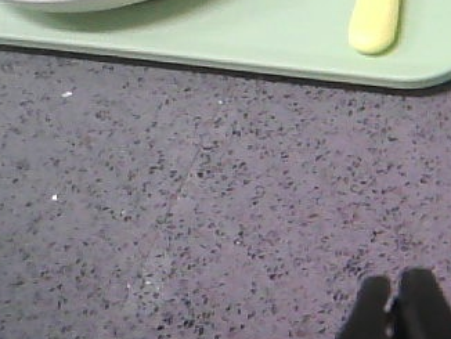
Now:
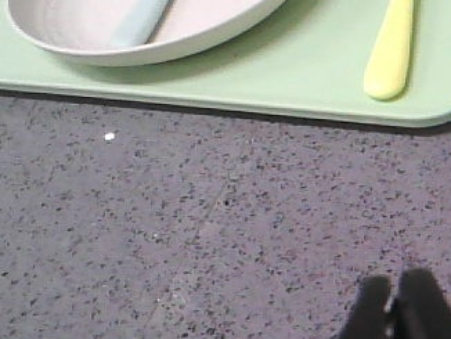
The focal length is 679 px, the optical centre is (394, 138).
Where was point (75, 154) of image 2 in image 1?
[29, 115]
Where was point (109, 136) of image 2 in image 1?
[66, 94]
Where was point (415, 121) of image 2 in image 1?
[407, 81]
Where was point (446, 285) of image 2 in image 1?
[444, 272]
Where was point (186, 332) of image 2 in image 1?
[161, 325]
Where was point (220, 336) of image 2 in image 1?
[199, 330]
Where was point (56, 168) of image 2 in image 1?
[9, 131]
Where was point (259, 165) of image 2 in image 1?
[235, 130]
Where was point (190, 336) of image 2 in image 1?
[166, 329]
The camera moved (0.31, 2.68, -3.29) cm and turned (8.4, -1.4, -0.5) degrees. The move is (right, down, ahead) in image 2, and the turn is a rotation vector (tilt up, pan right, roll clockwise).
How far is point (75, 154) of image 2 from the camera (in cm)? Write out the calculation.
Same point in image 1: (29, 115)
Lens distortion: small
Corrected for the turn = (29, 115) rotated by (-8.4, 1.4, 0.5) degrees = (48, 211)
Shift in y = 211 - 154 = 57 px
Pixels from centre = 211 - 138 = 73 px
Depth = (focal length * move down - pixels from centre * move ahead) / shift = (679 * 2.68 - 73 * (-3.29)) / 57 = (1819.72 - (-240.17)) / 57 = 2059.89 / 57 = 36.1 cm
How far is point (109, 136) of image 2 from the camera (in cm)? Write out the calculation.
Same point in image 1: (66, 94)
Lens distortion: small
Corrected for the turn = (66, 94) rotated by (-8.4, 1.4, 0.5) degrees = (86, 191)
Shift in y = 191 - 136 = 55 px
Pixels from centre = 191 - 138 = 53 px
Depth = (focal length * move down - pixels from centre * move ahead) / shift = (679 * 2.68 - 53 * (-3.29)) / 55 = (1819.72 - (-174.37)) / 55 = 1994.09 / 55 = 36.3 cm
